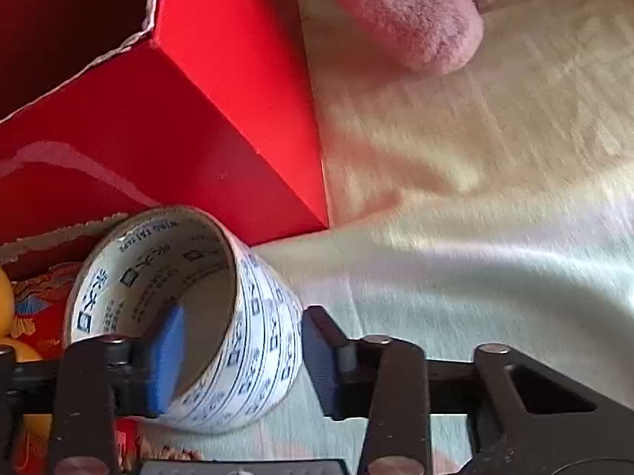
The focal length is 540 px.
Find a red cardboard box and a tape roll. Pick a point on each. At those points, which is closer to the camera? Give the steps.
Red cardboard box: at (116, 62), depth ~ 15.0 cm
Tape roll: at (160, 257), depth ~ 22.2 cm
Compare the depths: 15.0 < 22.2
Closer: red cardboard box
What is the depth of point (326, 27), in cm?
30.3
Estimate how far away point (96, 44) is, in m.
0.38
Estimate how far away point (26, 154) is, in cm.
18.2
